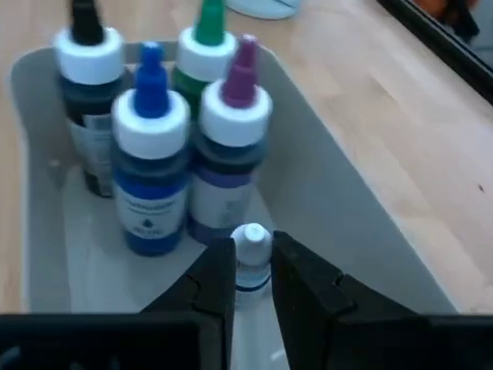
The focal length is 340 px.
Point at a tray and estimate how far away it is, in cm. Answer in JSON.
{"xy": [86, 275], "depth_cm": 18.0}
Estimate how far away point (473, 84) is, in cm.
35.7
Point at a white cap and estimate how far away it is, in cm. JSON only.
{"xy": [90, 63], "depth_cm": 14.2}
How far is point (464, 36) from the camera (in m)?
2.342
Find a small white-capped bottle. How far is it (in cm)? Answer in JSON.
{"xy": [253, 239], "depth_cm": 10.4}
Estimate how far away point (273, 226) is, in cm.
21.3
